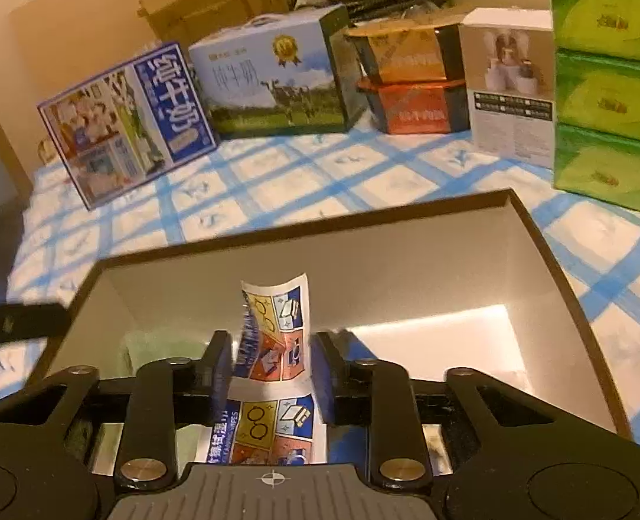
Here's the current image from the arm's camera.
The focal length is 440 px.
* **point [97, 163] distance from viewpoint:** 70.1 cm
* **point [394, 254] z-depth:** 32.8 cm
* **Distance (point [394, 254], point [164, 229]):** 39.7 cm
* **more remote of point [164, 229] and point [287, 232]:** point [164, 229]
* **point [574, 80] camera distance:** 38.2 cm
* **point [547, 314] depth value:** 25.1 cm
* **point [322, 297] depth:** 35.8 cm
